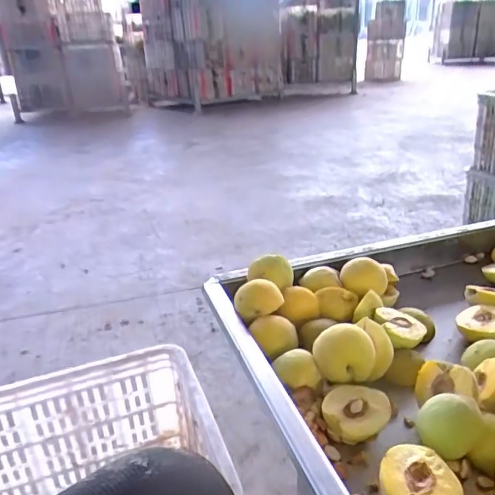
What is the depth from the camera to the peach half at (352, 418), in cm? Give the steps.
Opposite edges: (321, 413), (391, 413)
True size across the line of sight ≈ 6.6 cm
Size in the image = 391 − 321 = 70 px
Focal length ≈ 480 px
Distance from the camera = focal length × true size / size in the image = 480 × 6.6 / 70 = 45.3 cm
